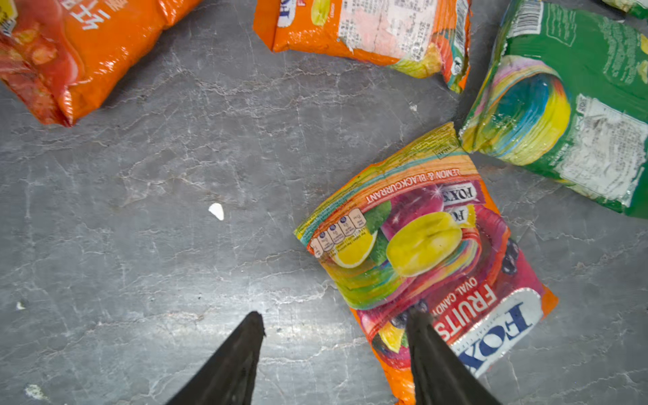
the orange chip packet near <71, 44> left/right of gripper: left
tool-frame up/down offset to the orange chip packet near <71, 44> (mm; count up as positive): 100
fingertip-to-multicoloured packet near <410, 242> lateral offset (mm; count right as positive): 51
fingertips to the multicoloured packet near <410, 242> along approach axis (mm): 54
